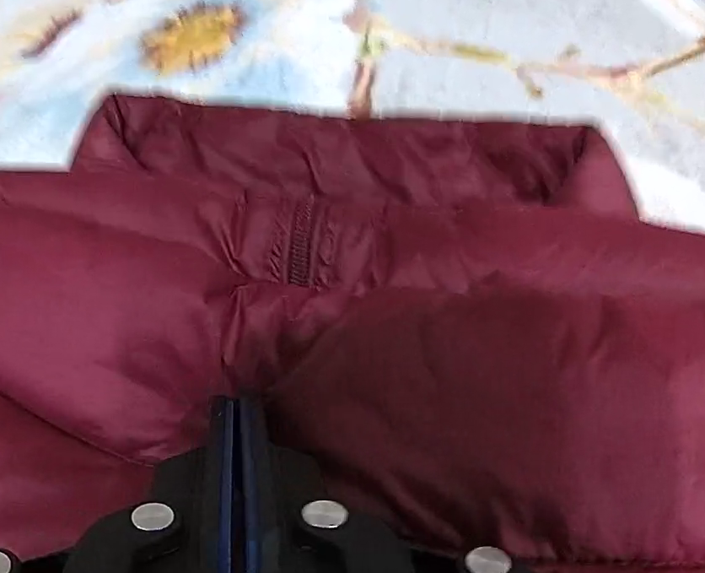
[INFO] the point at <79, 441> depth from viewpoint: 5.2 inches
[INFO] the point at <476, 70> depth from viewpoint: 9.0 inches
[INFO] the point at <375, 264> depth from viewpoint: 6.2 inches
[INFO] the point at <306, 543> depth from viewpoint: 2.9 inches
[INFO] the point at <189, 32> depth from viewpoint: 11.0 inches
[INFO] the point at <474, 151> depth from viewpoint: 7.3 inches
